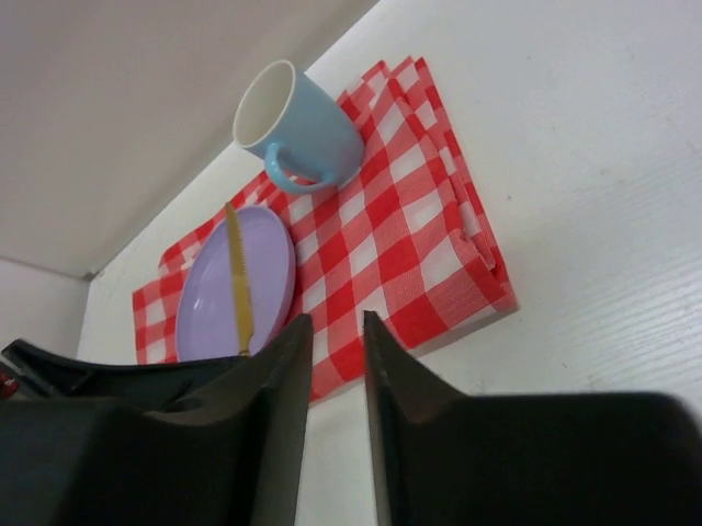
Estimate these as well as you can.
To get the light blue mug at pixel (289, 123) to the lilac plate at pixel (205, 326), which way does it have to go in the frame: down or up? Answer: down
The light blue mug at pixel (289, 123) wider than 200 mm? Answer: No.
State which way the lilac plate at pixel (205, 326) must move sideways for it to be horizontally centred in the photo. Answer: right
